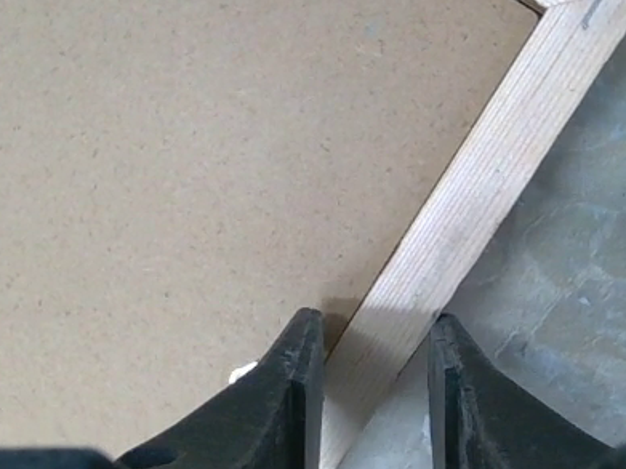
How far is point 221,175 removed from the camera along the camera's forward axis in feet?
0.526

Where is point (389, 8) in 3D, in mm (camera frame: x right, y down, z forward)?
(16, -47, 147)

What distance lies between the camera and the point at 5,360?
18.0 centimetres

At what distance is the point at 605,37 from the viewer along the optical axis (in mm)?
129

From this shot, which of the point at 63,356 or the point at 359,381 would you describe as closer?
the point at 359,381

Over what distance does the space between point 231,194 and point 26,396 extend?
76 millimetres

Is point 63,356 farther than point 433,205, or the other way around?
point 63,356

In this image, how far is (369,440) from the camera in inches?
6.60

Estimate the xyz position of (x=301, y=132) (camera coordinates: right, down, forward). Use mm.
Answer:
(-2, -22, 155)

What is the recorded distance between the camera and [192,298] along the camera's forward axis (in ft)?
0.546

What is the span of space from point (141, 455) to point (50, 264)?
0.107m

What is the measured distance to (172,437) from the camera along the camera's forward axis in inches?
3.26

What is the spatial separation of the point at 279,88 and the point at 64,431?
0.101m

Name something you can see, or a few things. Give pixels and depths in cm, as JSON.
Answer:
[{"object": "rail", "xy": [479, 164], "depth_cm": 13.6}]

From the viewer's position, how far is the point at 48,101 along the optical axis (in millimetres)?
168

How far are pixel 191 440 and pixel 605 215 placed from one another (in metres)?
0.107

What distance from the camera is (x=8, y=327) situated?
0.586 feet
